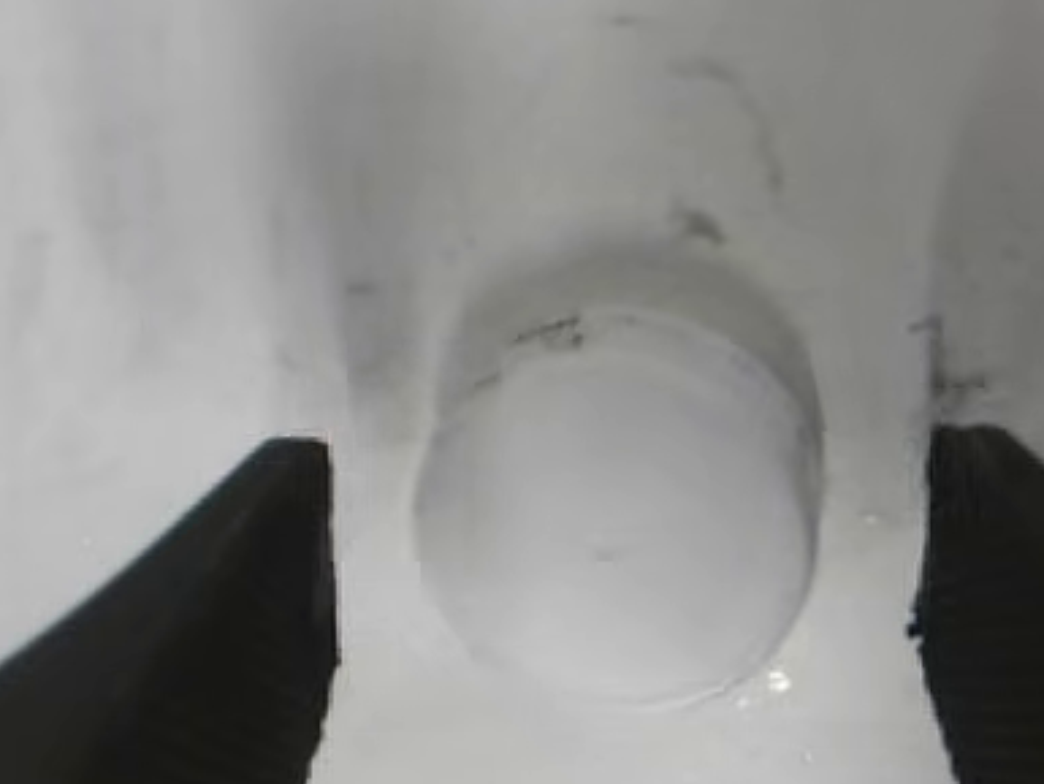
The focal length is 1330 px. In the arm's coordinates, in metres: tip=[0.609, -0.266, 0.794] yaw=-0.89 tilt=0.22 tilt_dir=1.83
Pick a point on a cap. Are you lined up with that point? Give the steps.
Cap: pixel (616, 514)
Where the gripper would land: (638, 508)
Offset right in the picture ~ -0.002 m
Offset up in the picture ~ -0.001 m
Picture right, in the arm's axes = (cos(yaw), sin(yaw)) = (cos(-0.89), sin(-0.89)) = (0.629, -0.777)
Picture up, in the arm's axes = (-sin(yaw), cos(yaw)) = (0.777, 0.629)
Move = offset right * picture right + offset up * picture up = -0.002 * (0.629, -0.777) + (-0.001) * (0.777, 0.629) = (-0.002, 0.001) m
Target = tip + move = (0.609, -0.266) + (-0.002, 0.001) = (0.607, -0.265) m
Length of the move = sqrt((-0.002)**2 + 0.001**2) = 0.002 m
Lined up (within 0.02 m)? 0.002 < 0.02, so yes
